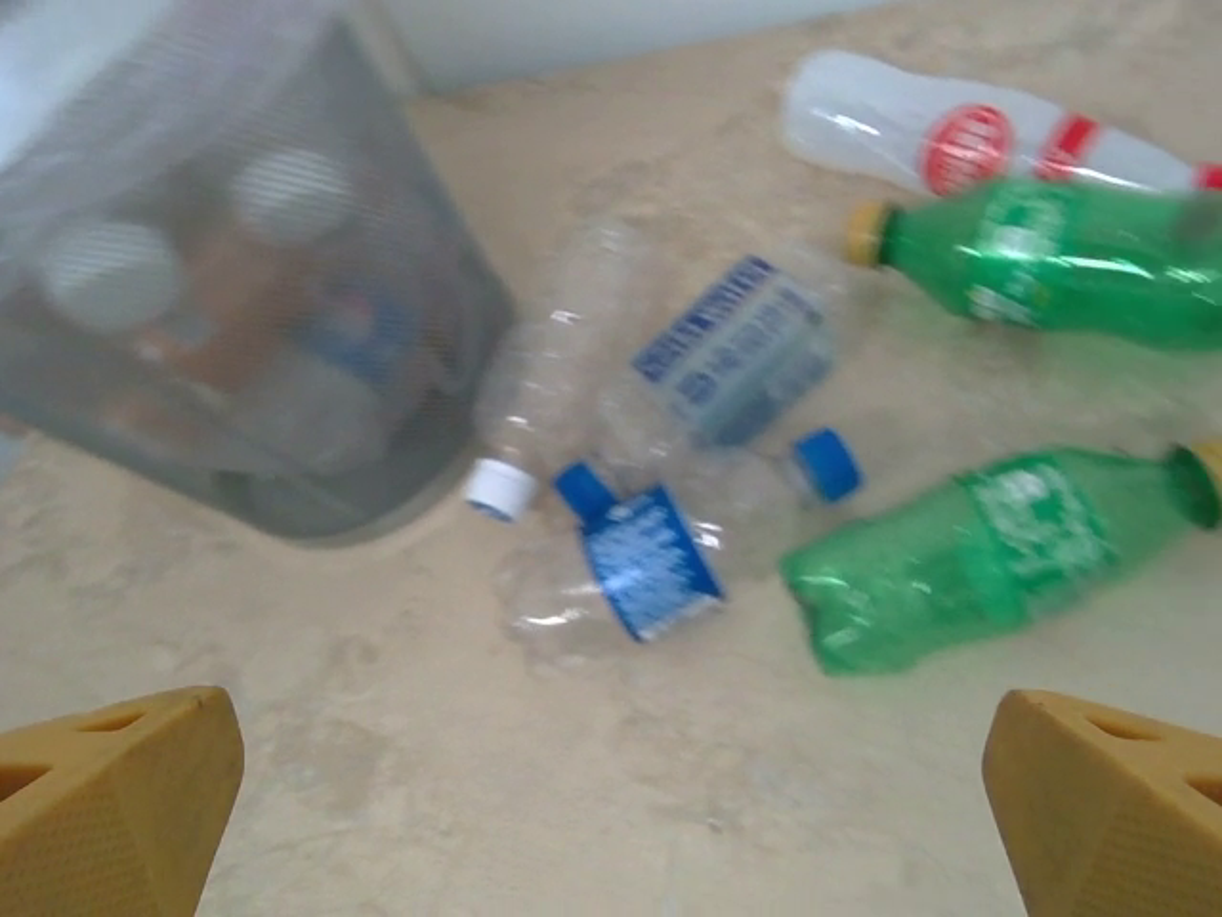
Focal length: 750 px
Query: Compared with the white cap near (501, 490), is the crumpled green bottle near (976, 564) further right or left in the photo?
Result: right
Query: Imagine someone sliding the yellow-capped green bottle near (1072, 249) over to the blue label. Right or left, in the image?
Result: left
Query: To reach the white cap near (501, 490), which vertical direction in the picture must the yellow-capped green bottle near (1072, 249) travel?
Result: down
Query: Is the blue label thinner than 80 mm in width?
Result: Yes.
Query: Up or down in the image: which way must the yellow-capped green bottle near (1072, 249) move to reach the blue label?
Result: down
Query: For the crumpled green bottle near (976, 564) to reach the yellow-capped green bottle near (1072, 249), which vertical direction in the image does it need to move?
Result: up
